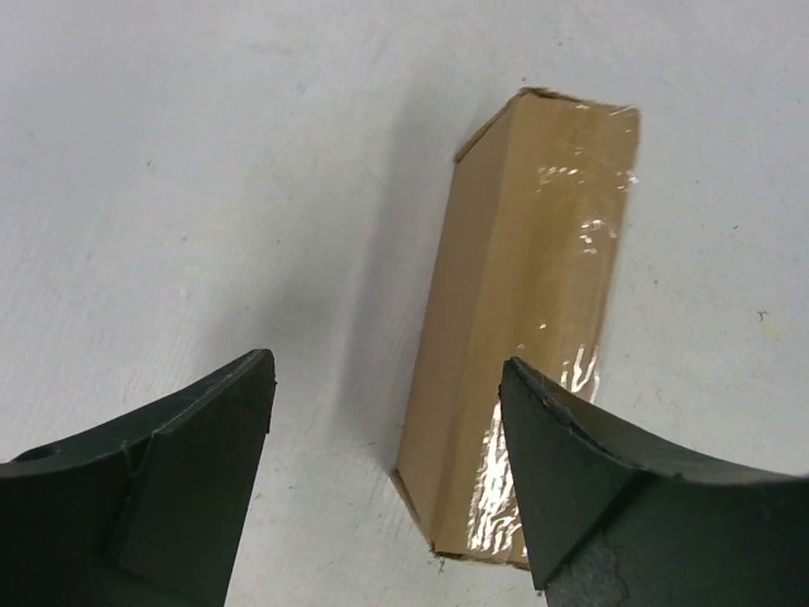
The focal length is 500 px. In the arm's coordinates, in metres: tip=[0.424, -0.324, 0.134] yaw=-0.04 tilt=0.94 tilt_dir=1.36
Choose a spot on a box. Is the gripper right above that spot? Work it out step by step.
Box: at (544, 177)
Going straight down, the gripper lands at: (344, 348)
Offset right in the picture ≈ 0.068 m
Offset up in the picture ≈ 0.071 m
Picture right, in the arm's axes = (cos(yaw), sin(yaw)) = (cos(-0.04), sin(-0.04)) = (0.999, -0.040)
Picture up, in the arm's axes = (-sin(yaw), cos(yaw)) = (0.040, 0.999)
Move = offset right · picture right + offset up · picture up = 0.068 · (0.999, -0.040) + 0.071 · (0.040, 0.999) = (0.071, 0.068) m
New position = tip + move = (0.424, -0.324) + (0.071, 0.068) = (0.495, -0.256) m
Length of the move = √(0.071² + 0.068²) = 0.098 m
Lined up (within 0.02 m)? 0.098 ≥ 0.02, so no
